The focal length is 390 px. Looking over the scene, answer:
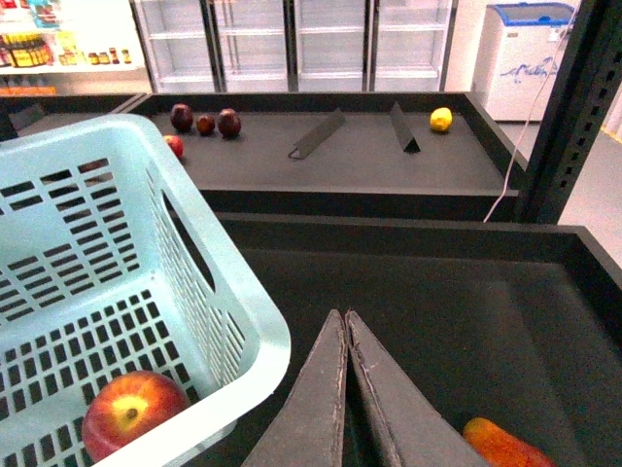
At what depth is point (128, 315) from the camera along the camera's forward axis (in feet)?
1.370

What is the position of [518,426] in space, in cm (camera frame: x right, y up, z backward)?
(24.8, -22.6, -45.9)

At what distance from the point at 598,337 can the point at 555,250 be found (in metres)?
0.173

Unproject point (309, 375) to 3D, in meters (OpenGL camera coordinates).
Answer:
(0.000, -0.026, -0.073)

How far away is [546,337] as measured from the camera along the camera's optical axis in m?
0.574

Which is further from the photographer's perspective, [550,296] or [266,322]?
[550,296]

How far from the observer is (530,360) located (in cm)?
54.1

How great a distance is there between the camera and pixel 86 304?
417 millimetres

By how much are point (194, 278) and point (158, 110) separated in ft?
4.421

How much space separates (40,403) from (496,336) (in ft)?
1.884

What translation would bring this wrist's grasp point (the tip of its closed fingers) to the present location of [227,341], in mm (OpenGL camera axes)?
(-67, -51, -174)

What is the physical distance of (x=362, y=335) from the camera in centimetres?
8.6

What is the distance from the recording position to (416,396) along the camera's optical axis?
6.9 centimetres

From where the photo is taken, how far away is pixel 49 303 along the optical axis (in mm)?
405

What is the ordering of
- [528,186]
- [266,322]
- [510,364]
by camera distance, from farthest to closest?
1. [528,186]
2. [510,364]
3. [266,322]

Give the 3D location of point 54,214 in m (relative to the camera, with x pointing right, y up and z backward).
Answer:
(-0.236, 0.022, -0.353)

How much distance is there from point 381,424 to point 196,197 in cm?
24.1

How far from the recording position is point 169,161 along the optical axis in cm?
30.3

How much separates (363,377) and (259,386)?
12.6 cm

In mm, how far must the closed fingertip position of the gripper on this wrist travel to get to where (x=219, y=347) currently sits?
226

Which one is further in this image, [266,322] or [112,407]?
[112,407]

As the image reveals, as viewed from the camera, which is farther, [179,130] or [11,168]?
[179,130]

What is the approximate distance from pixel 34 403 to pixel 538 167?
2.578 feet

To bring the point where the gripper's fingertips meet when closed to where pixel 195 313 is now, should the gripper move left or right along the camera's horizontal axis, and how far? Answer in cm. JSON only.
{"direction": "left", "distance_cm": 11.0}

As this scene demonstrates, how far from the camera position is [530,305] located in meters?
0.626

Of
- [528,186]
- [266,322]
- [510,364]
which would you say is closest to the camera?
[266,322]

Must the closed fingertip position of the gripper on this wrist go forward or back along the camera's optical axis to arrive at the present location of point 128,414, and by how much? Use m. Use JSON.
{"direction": "forward", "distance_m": 0.185}
